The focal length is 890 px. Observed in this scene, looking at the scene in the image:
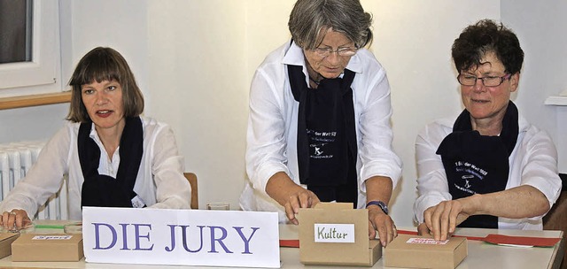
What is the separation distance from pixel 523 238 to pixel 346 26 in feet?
2.65

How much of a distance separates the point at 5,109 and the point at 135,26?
27.6 inches

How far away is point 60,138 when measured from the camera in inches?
130

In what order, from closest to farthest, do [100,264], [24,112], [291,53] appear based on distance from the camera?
1. [100,264]
2. [291,53]
3. [24,112]

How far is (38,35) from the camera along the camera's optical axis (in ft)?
12.9

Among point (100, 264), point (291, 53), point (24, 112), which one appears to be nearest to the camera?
point (100, 264)

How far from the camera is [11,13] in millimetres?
3799

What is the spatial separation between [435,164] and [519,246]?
2.00 feet

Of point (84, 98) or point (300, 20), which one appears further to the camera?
point (84, 98)

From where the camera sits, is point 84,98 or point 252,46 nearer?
point 84,98

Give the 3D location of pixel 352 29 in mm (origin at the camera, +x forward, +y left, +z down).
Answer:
(2631, -204, -311)

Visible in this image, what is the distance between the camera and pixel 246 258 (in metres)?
2.35

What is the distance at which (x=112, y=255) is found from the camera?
2422 millimetres

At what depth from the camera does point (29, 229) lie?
275 centimetres

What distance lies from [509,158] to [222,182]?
6.17ft

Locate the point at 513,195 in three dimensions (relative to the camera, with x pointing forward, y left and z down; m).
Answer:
(2.70, -0.70, 0.19)

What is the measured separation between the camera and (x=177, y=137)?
4.20 m

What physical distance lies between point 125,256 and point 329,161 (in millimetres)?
831

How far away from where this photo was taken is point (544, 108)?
13.5 feet

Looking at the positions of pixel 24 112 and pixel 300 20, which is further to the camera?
pixel 24 112

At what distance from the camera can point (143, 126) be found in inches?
129

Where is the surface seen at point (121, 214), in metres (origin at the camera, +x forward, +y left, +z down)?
(2.39, 0.44, 0.22)

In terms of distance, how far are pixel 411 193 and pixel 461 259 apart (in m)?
1.83
